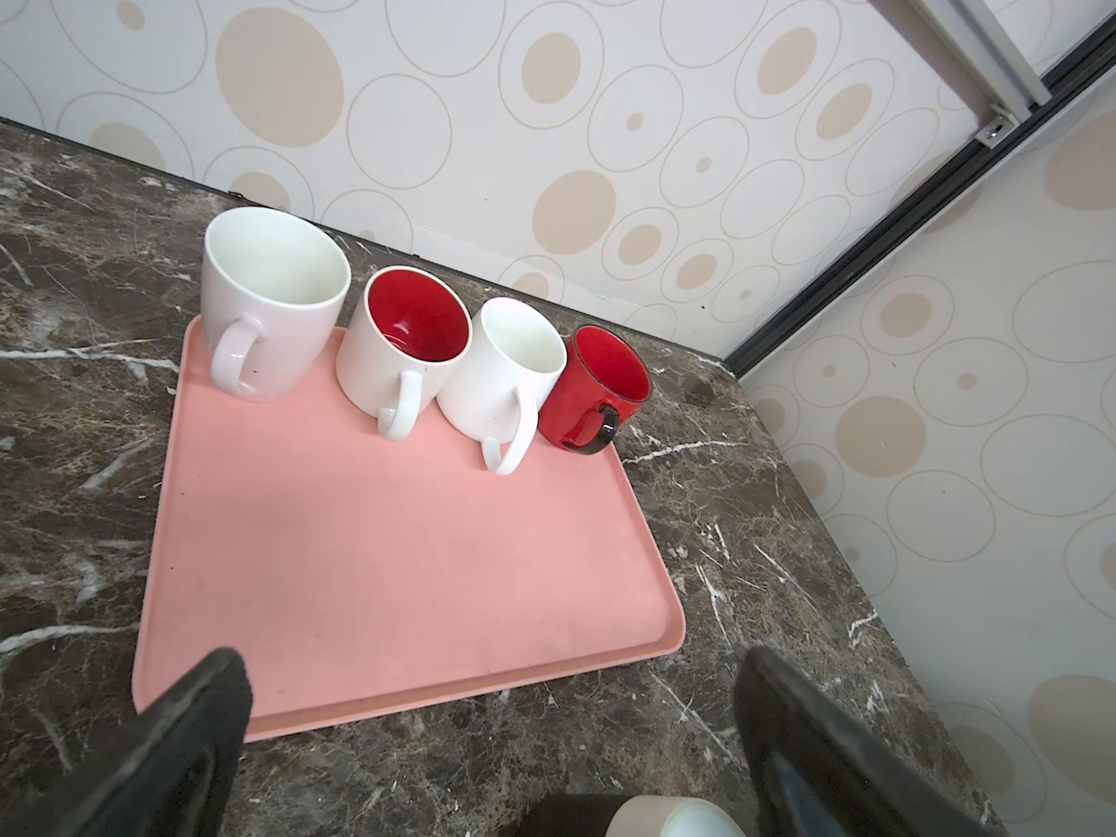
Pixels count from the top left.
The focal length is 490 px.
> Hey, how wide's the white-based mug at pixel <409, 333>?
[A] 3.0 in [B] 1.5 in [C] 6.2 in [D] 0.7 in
A
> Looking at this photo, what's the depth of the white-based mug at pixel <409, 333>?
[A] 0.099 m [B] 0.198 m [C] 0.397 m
C
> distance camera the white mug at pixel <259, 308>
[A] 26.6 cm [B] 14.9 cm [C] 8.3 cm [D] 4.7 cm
A
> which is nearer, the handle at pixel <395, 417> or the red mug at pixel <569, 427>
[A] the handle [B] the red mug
A
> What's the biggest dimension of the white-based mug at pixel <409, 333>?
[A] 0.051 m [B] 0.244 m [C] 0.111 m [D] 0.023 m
C
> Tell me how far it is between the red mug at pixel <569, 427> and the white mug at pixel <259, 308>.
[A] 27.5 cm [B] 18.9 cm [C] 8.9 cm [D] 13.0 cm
A
